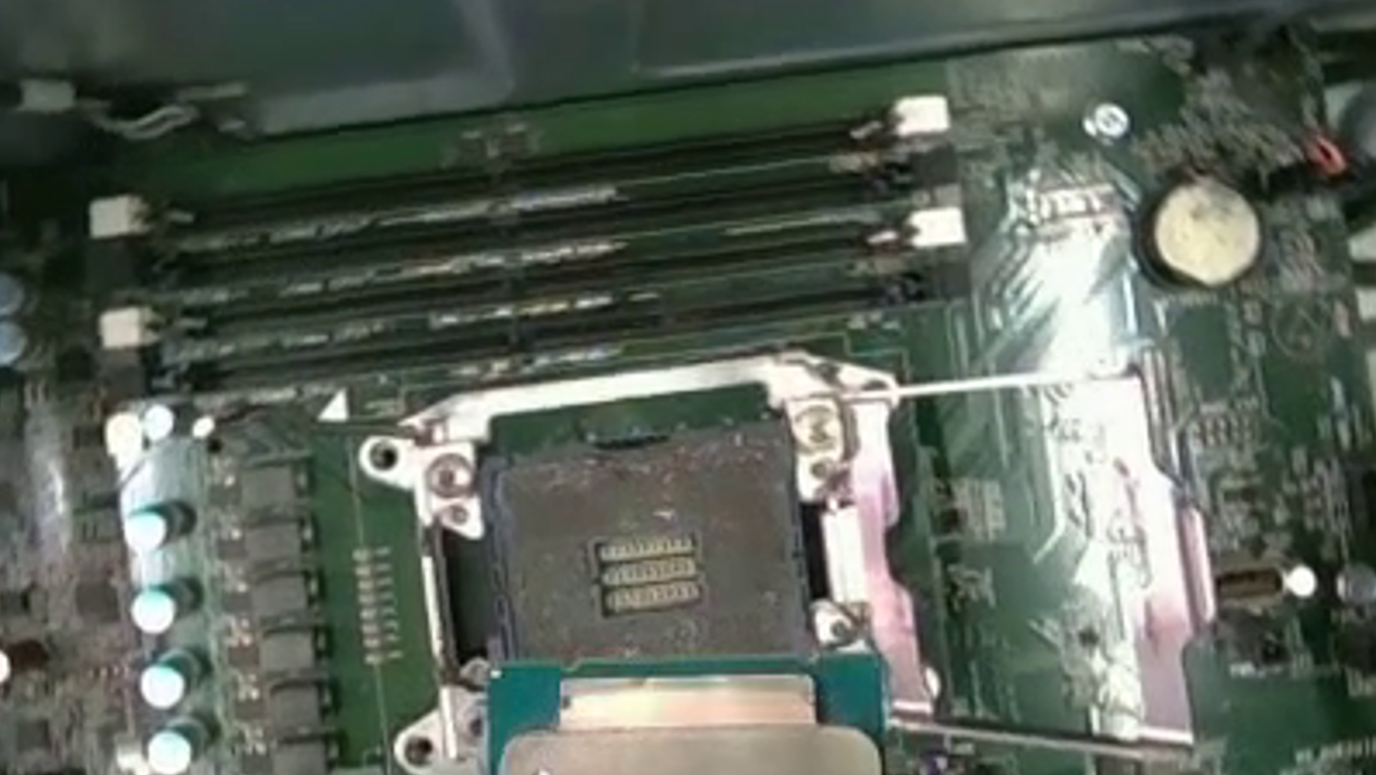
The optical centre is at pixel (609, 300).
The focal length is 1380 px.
Query: x, y, z in millimeters of the coin battery relative to the camera (x right, y down, z forward)?
Result: [112, -13, 259]
Query: Can you work out the 3D position of the socket relative to the camera? Please use x right, y down, z forward and give the numbers in millimeters.
Result: [8, 47, 258]
